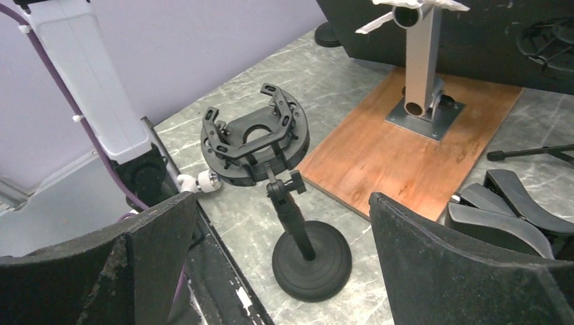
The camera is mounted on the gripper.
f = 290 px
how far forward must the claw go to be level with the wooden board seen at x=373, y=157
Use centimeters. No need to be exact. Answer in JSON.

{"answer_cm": 23}

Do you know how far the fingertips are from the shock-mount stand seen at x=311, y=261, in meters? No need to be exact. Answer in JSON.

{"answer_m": 0.27}

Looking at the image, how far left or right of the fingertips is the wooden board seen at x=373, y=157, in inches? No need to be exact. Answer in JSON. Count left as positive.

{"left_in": -5}

